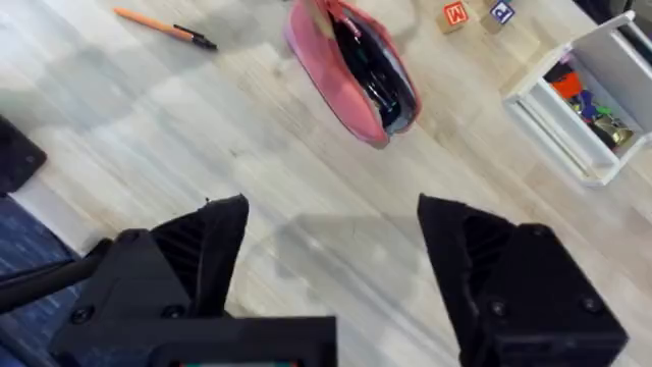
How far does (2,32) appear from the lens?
503 millimetres

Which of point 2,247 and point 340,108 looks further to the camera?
point 2,247

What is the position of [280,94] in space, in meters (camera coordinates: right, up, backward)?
(-0.072, 0.121, -0.535)

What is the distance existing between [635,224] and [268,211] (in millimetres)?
563

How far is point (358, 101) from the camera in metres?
0.469

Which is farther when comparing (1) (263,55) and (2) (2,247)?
(2) (2,247)

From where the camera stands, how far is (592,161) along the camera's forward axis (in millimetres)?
562

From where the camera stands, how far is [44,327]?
127.4 cm

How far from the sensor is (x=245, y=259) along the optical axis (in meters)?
0.522

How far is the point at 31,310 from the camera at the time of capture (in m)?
1.272

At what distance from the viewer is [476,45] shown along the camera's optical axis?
1.850 feet

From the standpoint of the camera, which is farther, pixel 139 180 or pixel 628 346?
pixel 628 346

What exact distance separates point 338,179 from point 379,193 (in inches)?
2.47

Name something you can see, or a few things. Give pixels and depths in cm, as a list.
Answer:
- bag [346, 86]: 47.4 cm
- orange pen [164, 28]: 51.5 cm

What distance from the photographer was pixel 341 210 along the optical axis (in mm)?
537

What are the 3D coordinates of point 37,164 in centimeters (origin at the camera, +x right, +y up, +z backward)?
(-39.0, 1.8, -49.4)

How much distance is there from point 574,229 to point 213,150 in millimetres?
550

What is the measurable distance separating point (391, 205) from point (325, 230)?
10.3 centimetres
